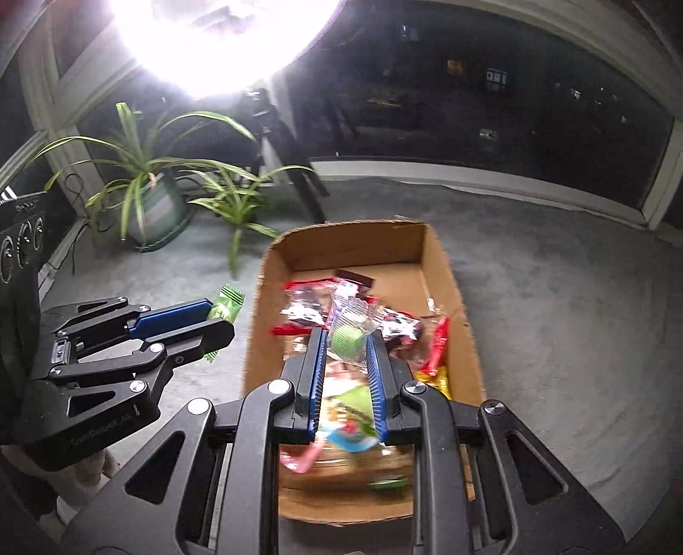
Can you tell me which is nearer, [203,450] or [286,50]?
[203,450]

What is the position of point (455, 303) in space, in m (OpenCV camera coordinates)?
(0.096, 0.028, 0.210)

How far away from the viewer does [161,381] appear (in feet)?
0.306

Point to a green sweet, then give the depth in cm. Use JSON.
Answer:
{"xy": [348, 331], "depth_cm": 11.2}

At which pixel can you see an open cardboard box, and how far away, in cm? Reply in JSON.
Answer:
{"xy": [443, 264], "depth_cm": 23.3}

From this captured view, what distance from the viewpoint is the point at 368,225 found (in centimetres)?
27.4

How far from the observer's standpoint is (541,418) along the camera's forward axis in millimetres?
174

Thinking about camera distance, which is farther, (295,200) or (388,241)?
(295,200)

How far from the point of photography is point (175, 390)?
23.1 centimetres

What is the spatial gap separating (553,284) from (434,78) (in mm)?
342

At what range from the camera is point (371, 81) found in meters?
0.329

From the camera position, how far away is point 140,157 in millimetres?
301

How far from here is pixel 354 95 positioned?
1.154 ft

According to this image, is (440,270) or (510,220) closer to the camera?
(440,270)

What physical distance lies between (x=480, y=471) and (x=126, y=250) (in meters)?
0.608

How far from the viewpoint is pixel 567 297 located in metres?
0.251

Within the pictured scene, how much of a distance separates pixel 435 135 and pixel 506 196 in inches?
6.48

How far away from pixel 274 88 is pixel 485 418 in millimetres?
439

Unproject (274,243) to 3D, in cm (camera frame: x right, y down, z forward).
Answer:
(-7.2, -2.9, 26.9)
